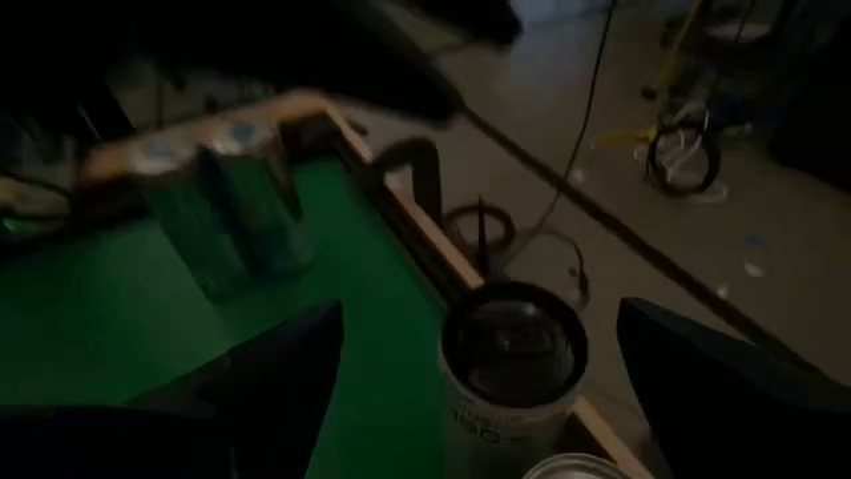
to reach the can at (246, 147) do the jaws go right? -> no
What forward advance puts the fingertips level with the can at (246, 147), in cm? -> 21.4 cm
